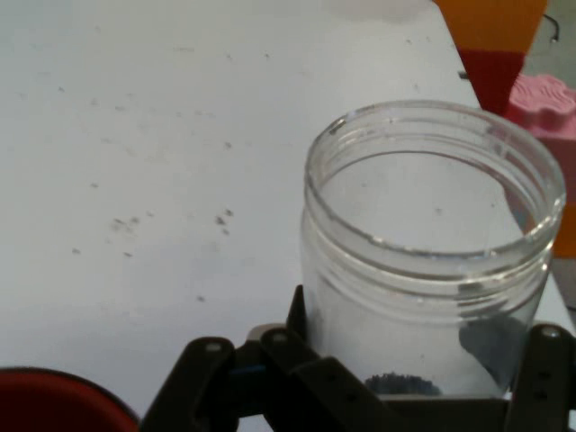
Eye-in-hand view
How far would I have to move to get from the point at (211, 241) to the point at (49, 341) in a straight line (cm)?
The distance from the point at (211, 241) to the point at (49, 341) is 12.3 centimeters.

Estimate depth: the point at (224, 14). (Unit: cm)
The z-distance from the camera to the point at (224, 14) is 65.0 centimeters.

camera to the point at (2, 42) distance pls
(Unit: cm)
The point at (2, 42) has a depth from the camera of 57.7 centimeters.

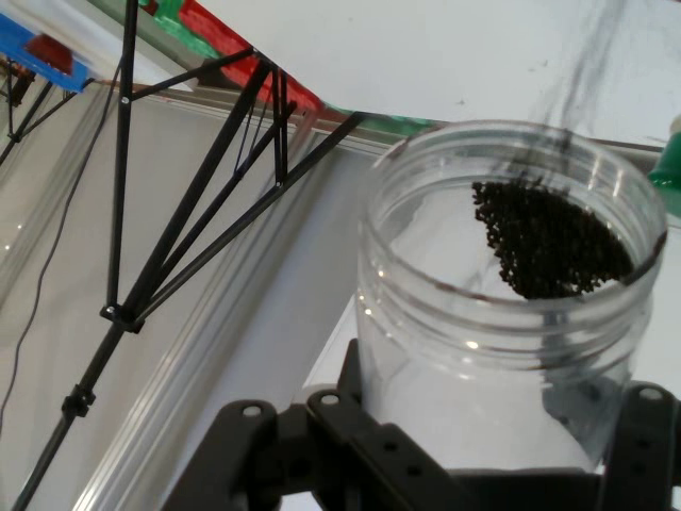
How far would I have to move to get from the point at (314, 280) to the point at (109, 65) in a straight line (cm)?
The distance from the point at (314, 280) to the point at (109, 65) is 93.3 centimeters.

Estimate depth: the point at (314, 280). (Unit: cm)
The z-distance from the camera to the point at (314, 280) is 104.2 centimeters.

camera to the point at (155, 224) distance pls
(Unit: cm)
The point at (155, 224) has a depth from the camera of 169.6 centimeters.

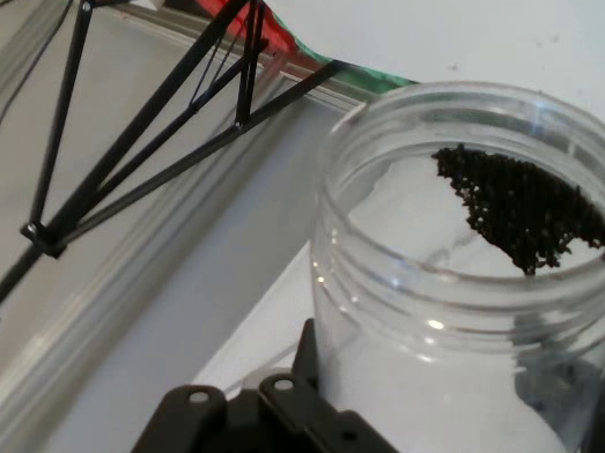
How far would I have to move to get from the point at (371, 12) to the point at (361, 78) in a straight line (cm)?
The distance from the point at (371, 12) to the point at (361, 78) is 37.1 centimeters.

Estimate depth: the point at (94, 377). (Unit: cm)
The z-distance from the camera to the point at (94, 377) is 110.8 centimeters.

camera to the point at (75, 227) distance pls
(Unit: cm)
The point at (75, 227) has a depth from the camera of 91.8 centimeters.

